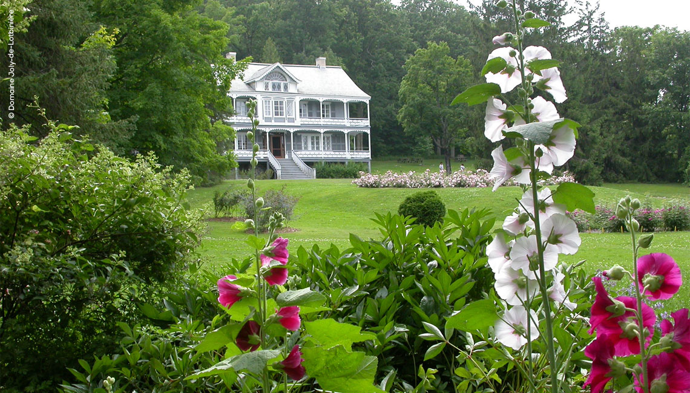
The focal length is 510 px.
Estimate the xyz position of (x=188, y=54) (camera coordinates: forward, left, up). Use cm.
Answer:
(1648, 508, 463)

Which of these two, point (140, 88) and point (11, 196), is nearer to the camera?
point (11, 196)

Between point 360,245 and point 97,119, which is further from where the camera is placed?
point 97,119

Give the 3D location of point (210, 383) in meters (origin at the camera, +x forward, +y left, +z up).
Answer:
(1.62, 0.43, -0.60)

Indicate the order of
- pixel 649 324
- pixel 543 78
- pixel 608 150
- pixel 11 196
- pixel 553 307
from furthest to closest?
pixel 608 150 > pixel 11 196 > pixel 553 307 > pixel 543 78 > pixel 649 324

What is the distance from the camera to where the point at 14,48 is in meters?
11.4

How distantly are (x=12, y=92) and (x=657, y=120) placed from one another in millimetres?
39936

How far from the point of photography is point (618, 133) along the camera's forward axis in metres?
36.6

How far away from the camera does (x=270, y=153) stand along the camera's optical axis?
3775 cm

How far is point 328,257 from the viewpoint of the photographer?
7.57 ft

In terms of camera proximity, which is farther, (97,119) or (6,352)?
(97,119)

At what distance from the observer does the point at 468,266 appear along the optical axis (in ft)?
6.60

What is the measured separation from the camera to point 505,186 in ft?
66.9

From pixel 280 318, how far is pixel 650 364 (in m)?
0.64

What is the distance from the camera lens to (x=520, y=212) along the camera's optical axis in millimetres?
1024

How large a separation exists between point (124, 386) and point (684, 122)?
139 ft

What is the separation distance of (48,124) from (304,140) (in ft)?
131

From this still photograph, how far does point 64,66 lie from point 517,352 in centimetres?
1393

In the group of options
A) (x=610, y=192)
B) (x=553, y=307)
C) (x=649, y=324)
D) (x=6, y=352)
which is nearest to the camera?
(x=649, y=324)

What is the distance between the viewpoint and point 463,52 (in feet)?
180

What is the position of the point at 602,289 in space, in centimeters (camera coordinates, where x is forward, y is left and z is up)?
(79, -40, -15)

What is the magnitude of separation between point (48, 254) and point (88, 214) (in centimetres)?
31

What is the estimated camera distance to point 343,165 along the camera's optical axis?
129ft
